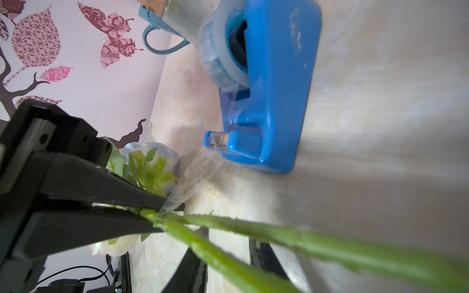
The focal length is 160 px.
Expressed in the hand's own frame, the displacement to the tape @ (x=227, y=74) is 0.2 cm to the left, 7.7 cm up and 4.5 cm forward.
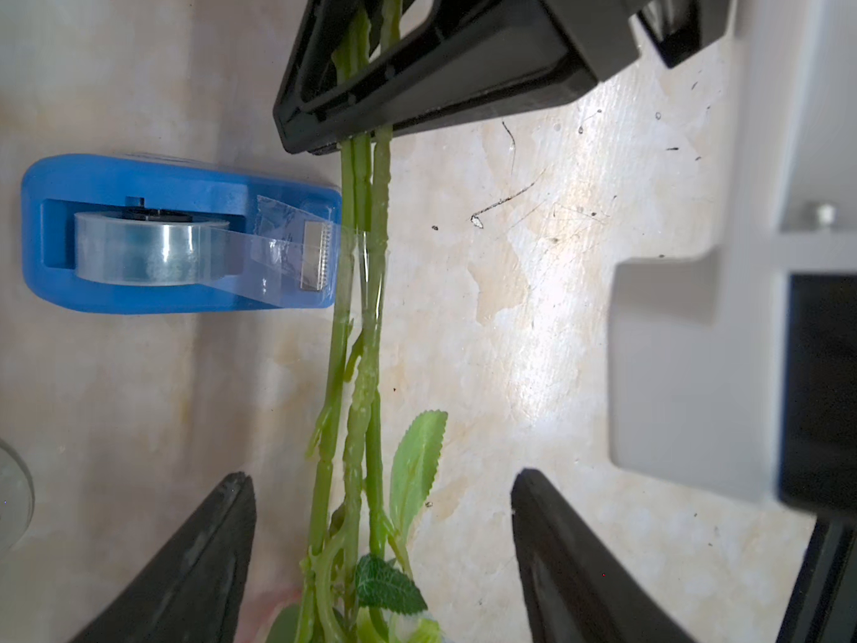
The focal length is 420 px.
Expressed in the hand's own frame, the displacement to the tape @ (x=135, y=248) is 8.1 cm to the left, 2.9 cm up and 6.4 cm forward.
